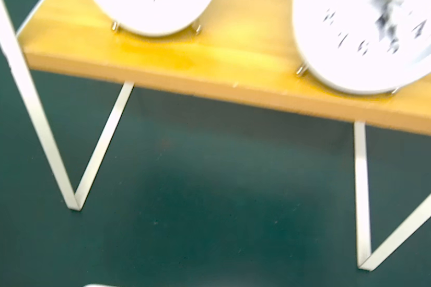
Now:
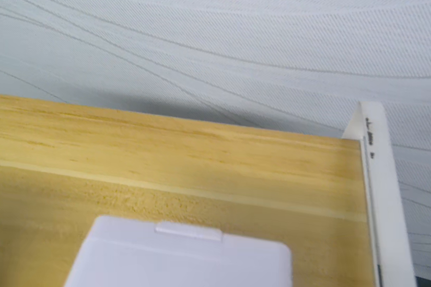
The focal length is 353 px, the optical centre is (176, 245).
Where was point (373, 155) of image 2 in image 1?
out of view
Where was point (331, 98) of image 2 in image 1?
out of view
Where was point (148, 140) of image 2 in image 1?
out of view
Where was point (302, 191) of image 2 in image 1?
out of view
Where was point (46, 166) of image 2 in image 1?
out of view
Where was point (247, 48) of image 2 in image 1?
out of view
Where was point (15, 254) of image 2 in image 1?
out of view
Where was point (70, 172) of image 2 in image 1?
out of view
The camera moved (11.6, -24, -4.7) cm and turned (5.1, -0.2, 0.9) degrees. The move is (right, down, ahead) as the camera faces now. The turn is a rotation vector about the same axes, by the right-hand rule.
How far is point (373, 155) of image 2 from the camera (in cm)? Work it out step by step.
In image 1: out of view, so can't triangulate
Depth by eye ≈ 16.9 cm
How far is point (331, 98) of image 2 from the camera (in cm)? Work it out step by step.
In image 1: out of view, so can't triangulate
Depth by eye ≈ 38.8 cm
